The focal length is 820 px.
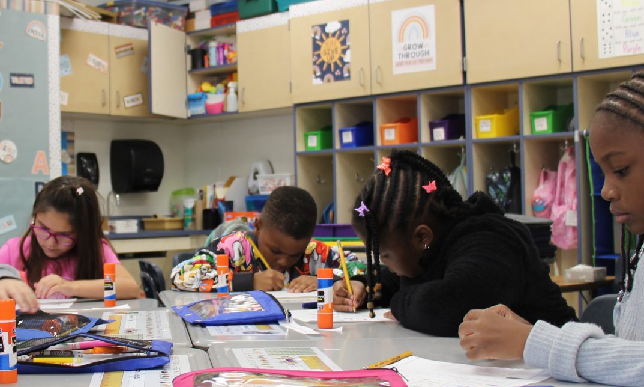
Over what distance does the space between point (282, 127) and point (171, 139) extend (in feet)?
3.57

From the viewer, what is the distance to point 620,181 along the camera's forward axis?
4.41 feet

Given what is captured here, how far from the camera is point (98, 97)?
219 inches

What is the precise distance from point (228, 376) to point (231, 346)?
0.46 meters

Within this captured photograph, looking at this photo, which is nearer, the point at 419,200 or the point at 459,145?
the point at 419,200

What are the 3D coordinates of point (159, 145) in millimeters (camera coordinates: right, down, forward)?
(-1303, -383, 6475)

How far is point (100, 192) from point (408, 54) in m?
2.58

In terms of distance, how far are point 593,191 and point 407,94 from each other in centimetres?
120

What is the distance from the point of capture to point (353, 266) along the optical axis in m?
2.68

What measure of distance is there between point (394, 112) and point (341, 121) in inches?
13.6

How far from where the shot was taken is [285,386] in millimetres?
1045

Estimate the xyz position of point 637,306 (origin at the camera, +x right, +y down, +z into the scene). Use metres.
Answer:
(0.49, 0.18, 1.37)

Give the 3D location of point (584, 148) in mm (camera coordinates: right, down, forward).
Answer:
(1314, -226, 4373)

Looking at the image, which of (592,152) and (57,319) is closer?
(592,152)

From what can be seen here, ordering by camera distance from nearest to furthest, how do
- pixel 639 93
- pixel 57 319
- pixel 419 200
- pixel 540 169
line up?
1. pixel 639 93
2. pixel 57 319
3. pixel 419 200
4. pixel 540 169

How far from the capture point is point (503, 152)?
4956 millimetres

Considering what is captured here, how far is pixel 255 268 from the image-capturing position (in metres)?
2.96

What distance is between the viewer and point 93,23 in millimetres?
5487

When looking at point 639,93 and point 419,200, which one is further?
point 419,200

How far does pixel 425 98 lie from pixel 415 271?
3005mm

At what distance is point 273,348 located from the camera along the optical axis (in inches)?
60.7

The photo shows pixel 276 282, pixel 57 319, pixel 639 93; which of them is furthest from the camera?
pixel 276 282

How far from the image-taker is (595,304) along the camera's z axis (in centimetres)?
186
